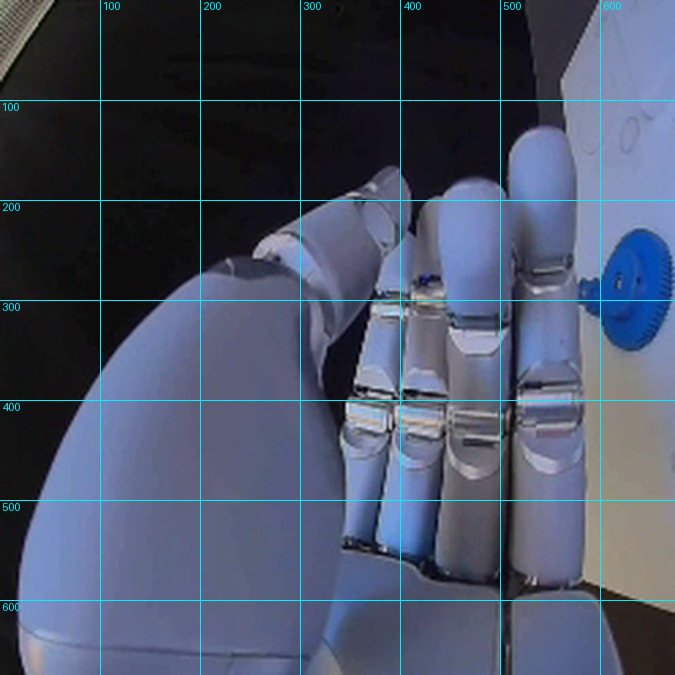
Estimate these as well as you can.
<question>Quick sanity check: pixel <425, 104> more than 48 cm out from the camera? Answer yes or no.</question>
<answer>yes</answer>
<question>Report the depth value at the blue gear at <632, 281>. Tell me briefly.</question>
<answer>Somewhere near 17.5 cm.</answer>
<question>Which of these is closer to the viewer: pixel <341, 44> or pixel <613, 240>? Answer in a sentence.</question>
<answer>Pixel <613, 240> sits closer.</answer>
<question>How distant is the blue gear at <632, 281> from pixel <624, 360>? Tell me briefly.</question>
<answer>4.4 cm</answer>
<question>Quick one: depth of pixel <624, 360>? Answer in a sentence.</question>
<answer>It's roughly 19.7 cm from the lens.</answer>
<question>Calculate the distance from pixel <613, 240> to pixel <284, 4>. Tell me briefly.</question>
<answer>Straight line: 103.5 cm.</answer>
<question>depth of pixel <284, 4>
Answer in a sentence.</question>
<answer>It's roughly 89.7 cm from the lens.</answer>
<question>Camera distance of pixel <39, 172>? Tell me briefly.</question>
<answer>Depth: 89.6 cm.</answer>
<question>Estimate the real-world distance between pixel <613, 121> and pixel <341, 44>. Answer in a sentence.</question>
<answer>I get 77.0 cm.</answer>
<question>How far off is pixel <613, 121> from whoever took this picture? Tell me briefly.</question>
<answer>Roughly 22.7 cm from the viewpoint.</answer>
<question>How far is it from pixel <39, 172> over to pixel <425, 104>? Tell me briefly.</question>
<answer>About 114.0 cm apart.</answer>
